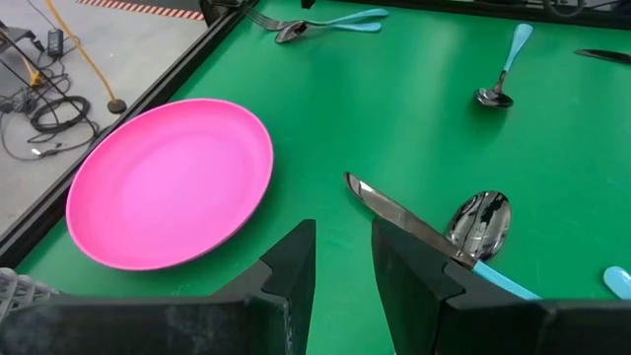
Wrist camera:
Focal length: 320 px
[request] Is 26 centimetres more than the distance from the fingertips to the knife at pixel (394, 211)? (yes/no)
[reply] yes
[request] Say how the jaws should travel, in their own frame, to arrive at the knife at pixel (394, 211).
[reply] right 5.4 centimetres, down 6.2 centimetres, forward 14.9 centimetres
